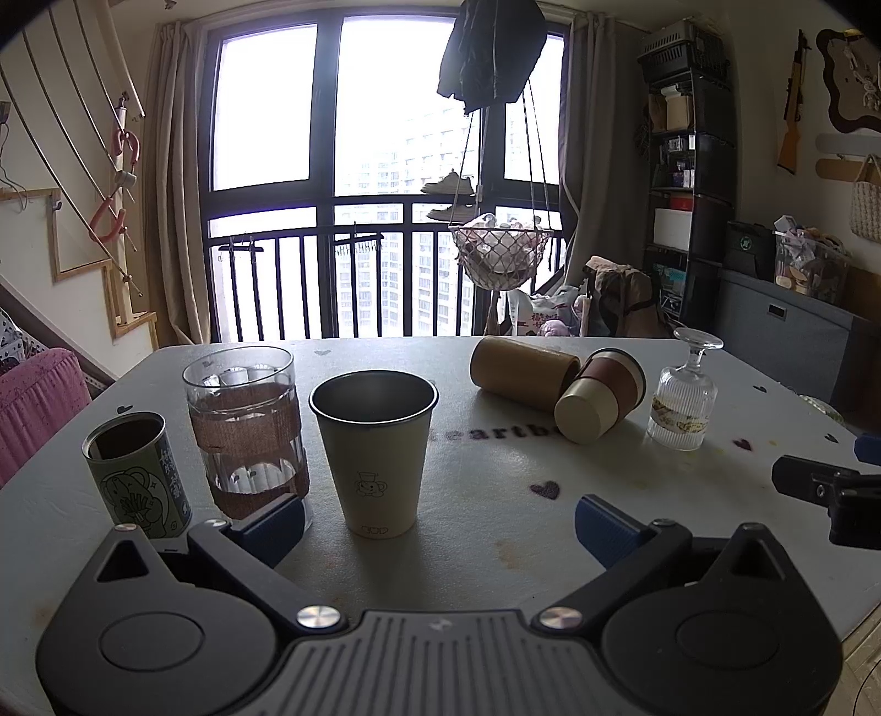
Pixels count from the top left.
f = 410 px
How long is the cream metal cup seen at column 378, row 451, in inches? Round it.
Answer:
I'd say 5 in.
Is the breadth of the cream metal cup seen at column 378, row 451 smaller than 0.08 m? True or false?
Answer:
true
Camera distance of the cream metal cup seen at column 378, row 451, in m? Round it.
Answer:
I'd say 0.24 m.
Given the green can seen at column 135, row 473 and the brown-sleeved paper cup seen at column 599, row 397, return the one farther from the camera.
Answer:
The brown-sleeved paper cup.
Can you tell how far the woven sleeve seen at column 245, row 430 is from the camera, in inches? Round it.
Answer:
Looks like 9 in.
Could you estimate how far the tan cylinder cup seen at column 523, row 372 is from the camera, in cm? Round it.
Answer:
45 cm.
